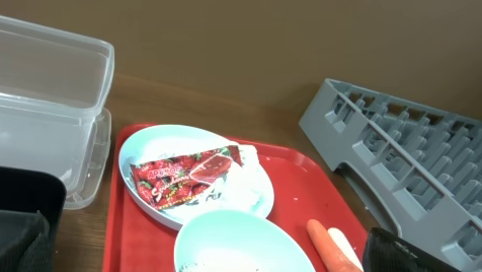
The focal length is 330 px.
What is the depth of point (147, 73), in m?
0.60
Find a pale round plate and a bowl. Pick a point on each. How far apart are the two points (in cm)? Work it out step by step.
Pale round plate: at (160, 142), depth ≈ 41.8 cm
Bowl: at (228, 238), depth ≈ 30.4 cm
Offset across the image ≈ 11.5 cm
Depth offset = 41.8 - 30.4 = 11.4 cm
Straight-line distance = sqrt(offset across the image^2 + depth offset^2) = sqrt(11.5^2 + 11.4^2) = 16.2 cm
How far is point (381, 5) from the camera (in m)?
0.57
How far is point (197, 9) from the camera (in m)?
0.55
